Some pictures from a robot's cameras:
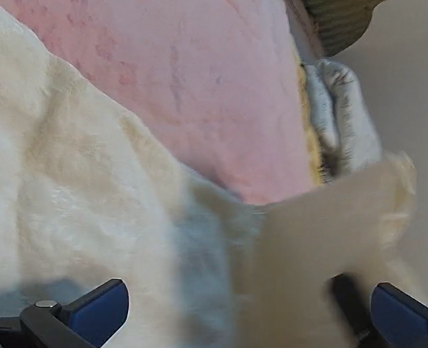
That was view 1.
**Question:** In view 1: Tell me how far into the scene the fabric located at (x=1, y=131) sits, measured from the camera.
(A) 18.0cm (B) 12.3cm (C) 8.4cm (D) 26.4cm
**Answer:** (B)

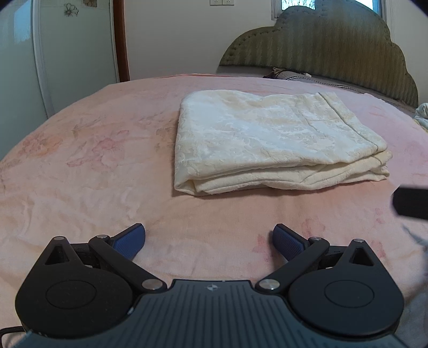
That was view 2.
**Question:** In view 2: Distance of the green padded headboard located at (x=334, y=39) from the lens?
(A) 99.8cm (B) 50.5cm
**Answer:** (A)

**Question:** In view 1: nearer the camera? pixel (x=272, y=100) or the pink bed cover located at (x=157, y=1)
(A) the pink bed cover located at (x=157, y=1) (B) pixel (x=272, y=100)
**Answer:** (A)

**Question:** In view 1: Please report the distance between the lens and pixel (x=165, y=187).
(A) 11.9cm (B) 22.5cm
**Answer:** (B)

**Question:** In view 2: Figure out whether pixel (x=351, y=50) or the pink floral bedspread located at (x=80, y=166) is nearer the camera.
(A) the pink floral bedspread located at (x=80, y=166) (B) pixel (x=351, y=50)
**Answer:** (A)

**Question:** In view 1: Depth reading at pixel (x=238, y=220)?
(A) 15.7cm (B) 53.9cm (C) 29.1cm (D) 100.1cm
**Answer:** (C)

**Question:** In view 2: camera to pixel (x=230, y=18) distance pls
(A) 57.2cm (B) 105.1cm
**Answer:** (B)

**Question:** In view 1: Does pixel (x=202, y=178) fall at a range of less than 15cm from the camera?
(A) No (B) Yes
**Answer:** (A)

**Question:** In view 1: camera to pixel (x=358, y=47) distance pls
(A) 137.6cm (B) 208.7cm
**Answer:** (B)

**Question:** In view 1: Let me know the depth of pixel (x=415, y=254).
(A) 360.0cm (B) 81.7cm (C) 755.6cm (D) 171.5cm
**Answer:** (D)

